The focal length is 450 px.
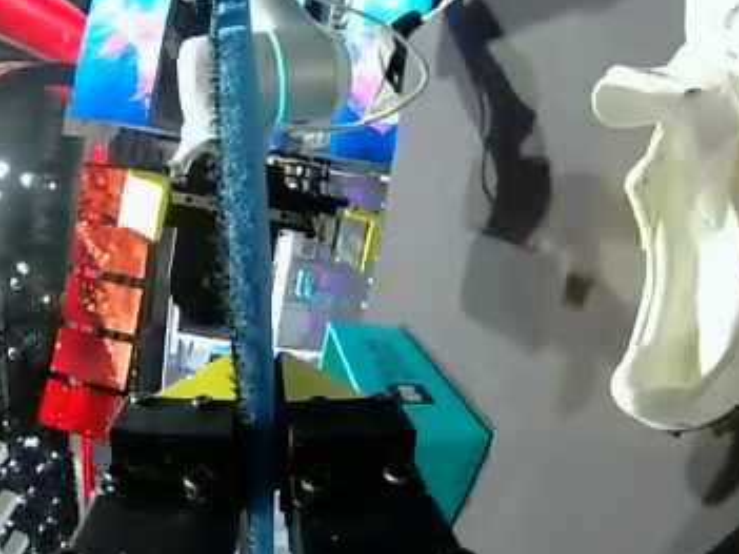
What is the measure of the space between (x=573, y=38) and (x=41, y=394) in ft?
26.863

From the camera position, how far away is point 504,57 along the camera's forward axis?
538 millimetres

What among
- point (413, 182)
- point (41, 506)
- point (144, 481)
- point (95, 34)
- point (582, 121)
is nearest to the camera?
point (144, 481)

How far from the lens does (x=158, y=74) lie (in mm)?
2084

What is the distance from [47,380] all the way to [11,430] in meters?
1.153

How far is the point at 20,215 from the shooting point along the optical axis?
4.806 metres

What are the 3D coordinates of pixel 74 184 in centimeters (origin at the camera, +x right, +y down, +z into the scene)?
(-437.8, -125.8, 551.0)

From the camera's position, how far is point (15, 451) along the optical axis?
16.718 feet

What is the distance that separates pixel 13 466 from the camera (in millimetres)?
5033

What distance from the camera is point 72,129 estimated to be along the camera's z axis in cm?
531.8

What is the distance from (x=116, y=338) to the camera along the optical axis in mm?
5998

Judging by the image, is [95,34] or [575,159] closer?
[575,159]

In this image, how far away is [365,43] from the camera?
2.096m

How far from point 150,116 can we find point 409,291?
200.5cm

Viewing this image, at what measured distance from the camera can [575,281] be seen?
39.5 centimetres

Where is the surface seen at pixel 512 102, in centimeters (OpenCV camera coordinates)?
(19.2, -21.2, 52.2)

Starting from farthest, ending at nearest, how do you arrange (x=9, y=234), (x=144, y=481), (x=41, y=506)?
(x=41, y=506) > (x=9, y=234) > (x=144, y=481)

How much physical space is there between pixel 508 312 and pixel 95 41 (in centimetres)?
253.6

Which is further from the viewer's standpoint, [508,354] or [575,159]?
[508,354]

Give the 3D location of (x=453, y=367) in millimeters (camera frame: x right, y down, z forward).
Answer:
(121, 129, 615)

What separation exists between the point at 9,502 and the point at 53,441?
5.117 feet

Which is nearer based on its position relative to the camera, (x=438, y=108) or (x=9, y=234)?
(x=438, y=108)

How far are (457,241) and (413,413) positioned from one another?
26.5cm
